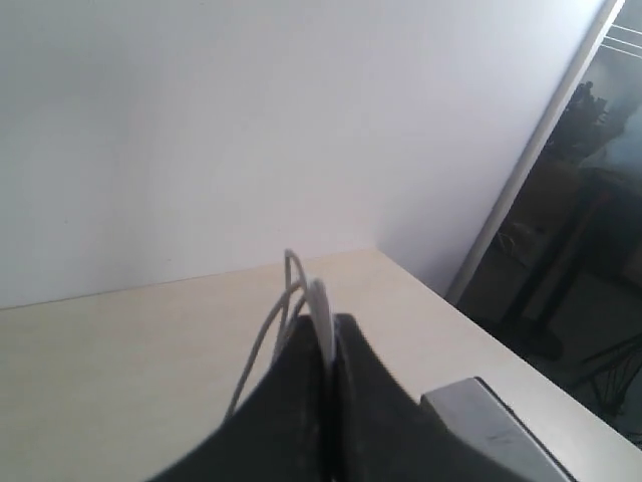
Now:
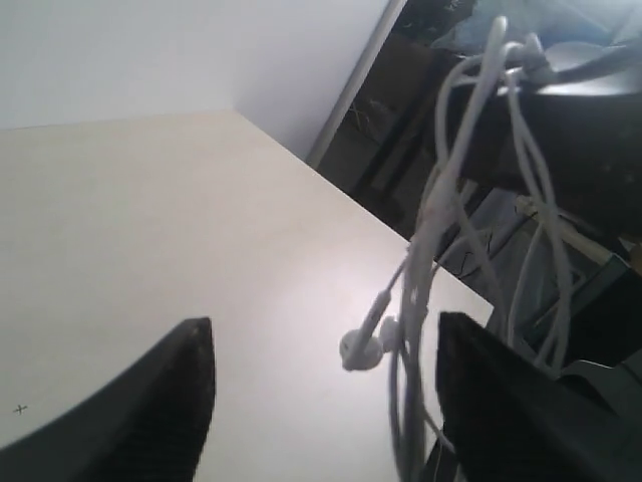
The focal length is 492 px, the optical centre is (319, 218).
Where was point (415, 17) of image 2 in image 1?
[560, 138]
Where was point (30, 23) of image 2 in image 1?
[212, 195]
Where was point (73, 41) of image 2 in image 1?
[243, 205]
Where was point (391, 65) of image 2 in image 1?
[536, 186]
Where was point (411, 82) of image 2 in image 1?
[561, 203]
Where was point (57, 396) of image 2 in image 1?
out of view
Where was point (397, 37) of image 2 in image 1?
[541, 159]
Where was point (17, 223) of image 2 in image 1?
[187, 369]
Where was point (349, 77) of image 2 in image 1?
[491, 209]
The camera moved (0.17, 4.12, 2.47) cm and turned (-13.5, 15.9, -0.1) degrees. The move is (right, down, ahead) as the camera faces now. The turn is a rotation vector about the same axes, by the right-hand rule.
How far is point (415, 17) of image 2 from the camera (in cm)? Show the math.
In image 1: (560, 138)
Lens distortion: small
Corrected for the turn = (560, 138) rotated by (13.5, -15.9, 0.1) degrees = (417, 25)
Shift in y = 25 - 17 = 8 px, too small to triangulate
Depth by eye ≈ 348.2 cm
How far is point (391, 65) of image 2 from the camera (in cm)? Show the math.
In image 1: (536, 186)
Lens distortion: small
Corrected for the turn = (536, 186) rotated by (13.5, -15.9, 0.1) degrees = (392, 72)
Shift in y = 72 - 65 = 7 px, too small to triangulate
Depth by eye ≈ 353.5 cm
